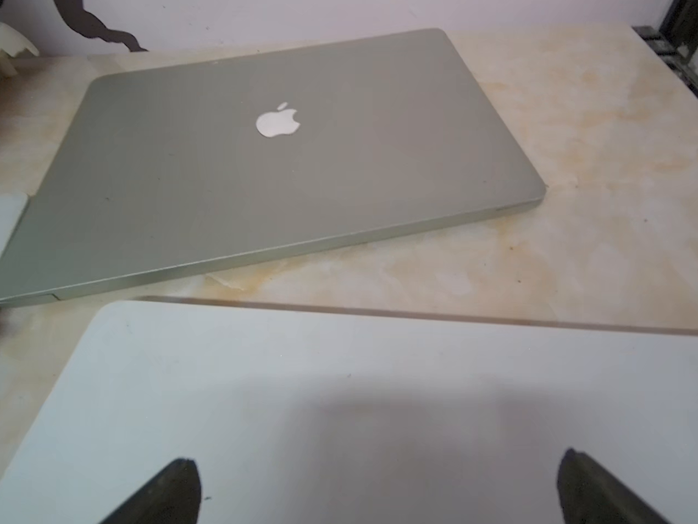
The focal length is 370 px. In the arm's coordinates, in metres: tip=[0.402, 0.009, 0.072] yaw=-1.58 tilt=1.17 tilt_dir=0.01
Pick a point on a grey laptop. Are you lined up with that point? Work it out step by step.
Grey laptop: pixel (274, 191)
Going straight down, the gripper lands at: (388, 516)
Gap right in the image ~ -0.067 m
Gap up in the image ~ 0.160 m
Image right, in the arm's axes = (cos(yaw), sin(yaw)) = (cos(-1.58), sin(-1.58)) = (-0.009, -1.000)
Image up, in the arm's axes = (-sin(yaw), cos(yaw)) = (1.000, -0.009)
Move = gap right * image right + gap up * image up = -0.067 * (-0.009, -1.000) + 0.160 * (1.000, -0.009) = (0.161, 0.066) m
New position = tip + move = (0.402, 0.009) + (0.161, 0.066) = (0.563, 0.075) m
Length of the move = sqrt(0.161**2 + 0.066**2) = 0.174 m
Lined up (within 0.02 m)? 0.174 >= 0.02, so no
